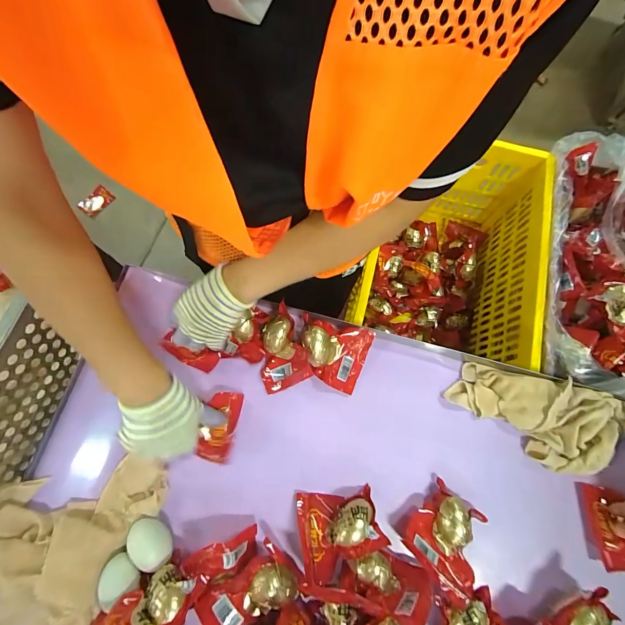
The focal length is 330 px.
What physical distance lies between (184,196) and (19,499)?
1.522 ft

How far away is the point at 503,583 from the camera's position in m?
0.427

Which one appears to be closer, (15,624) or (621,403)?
(15,624)

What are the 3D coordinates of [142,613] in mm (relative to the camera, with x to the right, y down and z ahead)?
(-187, 331, 361)

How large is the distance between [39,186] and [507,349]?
69.0 centimetres

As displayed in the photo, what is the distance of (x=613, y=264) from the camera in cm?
55.7

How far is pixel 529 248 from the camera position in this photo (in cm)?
62.0

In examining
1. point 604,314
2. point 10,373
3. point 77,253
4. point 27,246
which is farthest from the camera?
point 604,314

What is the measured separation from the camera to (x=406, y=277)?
0.739m

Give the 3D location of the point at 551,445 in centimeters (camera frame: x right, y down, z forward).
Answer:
(33.8, 18.8, 46.5)

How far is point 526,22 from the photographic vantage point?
0.474 ft

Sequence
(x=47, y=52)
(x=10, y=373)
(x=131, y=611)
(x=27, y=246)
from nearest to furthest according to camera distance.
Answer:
(x=47, y=52) → (x=27, y=246) → (x=131, y=611) → (x=10, y=373)

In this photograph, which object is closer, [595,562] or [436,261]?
[595,562]

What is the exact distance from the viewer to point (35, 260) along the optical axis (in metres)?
0.261

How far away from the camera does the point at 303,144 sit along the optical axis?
220 millimetres

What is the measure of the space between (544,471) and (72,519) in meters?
0.629

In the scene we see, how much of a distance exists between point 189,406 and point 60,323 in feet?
0.534

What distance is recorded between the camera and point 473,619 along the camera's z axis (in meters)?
0.383

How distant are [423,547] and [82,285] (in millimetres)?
488

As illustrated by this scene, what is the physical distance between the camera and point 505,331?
631mm

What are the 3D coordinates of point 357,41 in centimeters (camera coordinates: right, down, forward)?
(2.2, -13.4, 16.2)

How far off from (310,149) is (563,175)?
24.71 inches

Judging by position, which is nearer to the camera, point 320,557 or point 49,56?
point 49,56
